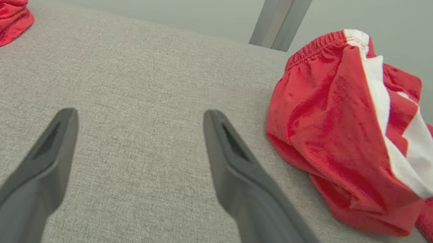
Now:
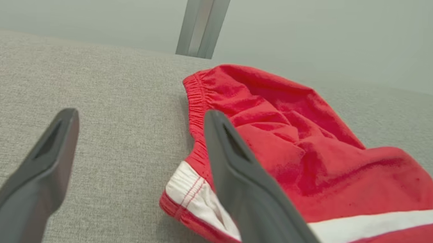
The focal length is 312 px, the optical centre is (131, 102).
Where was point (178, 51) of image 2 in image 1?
[252, 42]
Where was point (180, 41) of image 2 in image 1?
[255, 32]
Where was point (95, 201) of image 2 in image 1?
[197, 171]
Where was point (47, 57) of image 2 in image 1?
[138, 36]
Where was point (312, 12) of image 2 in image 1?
[405, 15]
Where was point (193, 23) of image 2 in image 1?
[270, 17]
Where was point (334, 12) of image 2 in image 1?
[429, 16]
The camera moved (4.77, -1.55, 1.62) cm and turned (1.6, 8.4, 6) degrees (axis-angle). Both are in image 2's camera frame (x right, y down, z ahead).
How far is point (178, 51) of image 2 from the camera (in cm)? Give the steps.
In image 1: (252, 42)
Lens distortion: small
Without the rotation = (252, 42) rotated by (-1.6, -8.4, -6) degrees = (195, 44)
Shift in x = 195 - 178 = 17 px
Pixels from centre = 195 - 131 = 64 px
Depth = (focal length * move right - pixels from centre * move ahead) / shift = (312 * 4.77 - 64 * 1.62) / 17 = (1488.24 - 103.68) / 17 = 1384.56 / 17 = 81.4 cm
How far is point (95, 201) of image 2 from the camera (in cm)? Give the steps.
In image 1: (197, 171)
Lens distortion: small
Without the rotation = (197, 171) rotated by (-1.6, -8.4, -6) degrees = (158, 174)
Shift in x = 158 - 95 = 63 px
Pixels from centre = 158 - 131 = 27 px
Depth = (focal length * move right - pixels from centre * move ahead) / shift = (312 * 4.77 - 27 * 1.62) / 63 = (1488.24 - 43.74) / 63 = 1444.5 / 63 = 22.9 cm
